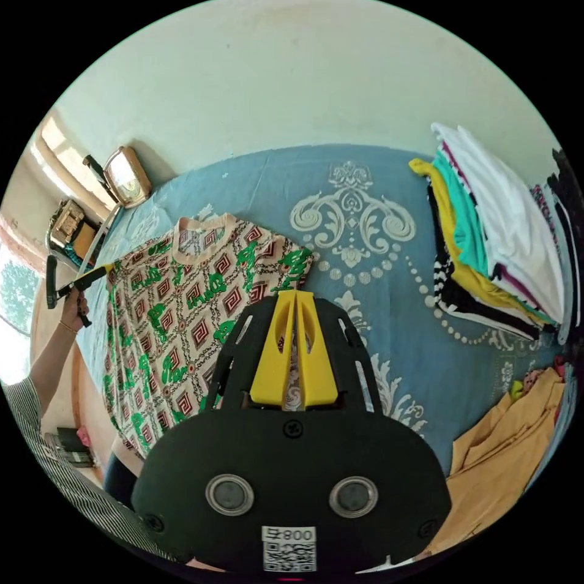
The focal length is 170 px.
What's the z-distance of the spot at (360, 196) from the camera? 346 millimetres or so.
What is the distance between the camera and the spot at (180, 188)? It's roughly 606 millimetres from the lens.
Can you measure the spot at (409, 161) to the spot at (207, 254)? Approximately 629 millimetres.
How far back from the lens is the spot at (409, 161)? The camera is 347 millimetres from the spot at (409, 161).
